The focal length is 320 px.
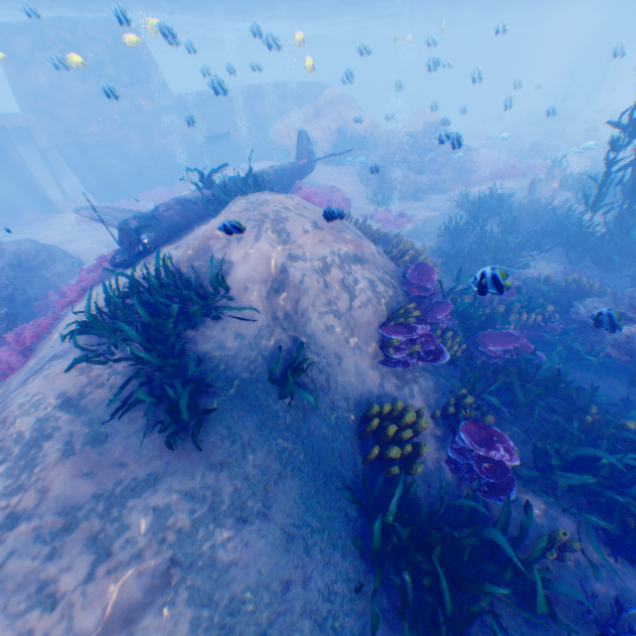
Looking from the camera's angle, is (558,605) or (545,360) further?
(545,360)

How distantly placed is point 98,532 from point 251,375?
2884 mm

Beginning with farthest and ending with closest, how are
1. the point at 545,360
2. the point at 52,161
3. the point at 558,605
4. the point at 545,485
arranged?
the point at 52,161 > the point at 545,360 > the point at 545,485 > the point at 558,605

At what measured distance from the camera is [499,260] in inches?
426

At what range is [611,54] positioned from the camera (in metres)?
12.6

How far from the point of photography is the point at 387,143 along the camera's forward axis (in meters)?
21.1

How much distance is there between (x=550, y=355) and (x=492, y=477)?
14.9 feet

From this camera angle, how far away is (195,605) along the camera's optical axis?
380 centimetres

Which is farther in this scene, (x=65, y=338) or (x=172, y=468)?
(x=65, y=338)

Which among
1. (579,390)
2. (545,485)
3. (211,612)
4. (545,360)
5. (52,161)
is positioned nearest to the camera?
(211,612)

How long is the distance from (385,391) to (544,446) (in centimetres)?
282

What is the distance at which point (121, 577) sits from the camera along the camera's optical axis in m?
3.71

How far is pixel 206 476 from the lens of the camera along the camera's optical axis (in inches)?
186

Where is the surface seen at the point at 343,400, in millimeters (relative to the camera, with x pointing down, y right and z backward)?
(1515, 463, -5805)

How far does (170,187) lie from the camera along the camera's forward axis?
23.8 m

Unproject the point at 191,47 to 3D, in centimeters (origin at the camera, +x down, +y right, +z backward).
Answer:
(-1046, -489, -1228)

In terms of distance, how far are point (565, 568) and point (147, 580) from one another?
5605 millimetres

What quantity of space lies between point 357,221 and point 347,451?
27.6 ft

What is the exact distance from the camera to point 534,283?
971cm

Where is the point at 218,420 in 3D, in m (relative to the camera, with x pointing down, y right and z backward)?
(1.71, -1.66, -5.30)

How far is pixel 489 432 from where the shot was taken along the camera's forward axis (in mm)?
5371

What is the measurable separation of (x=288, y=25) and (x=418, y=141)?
3083cm

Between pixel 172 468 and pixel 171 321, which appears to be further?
pixel 171 321
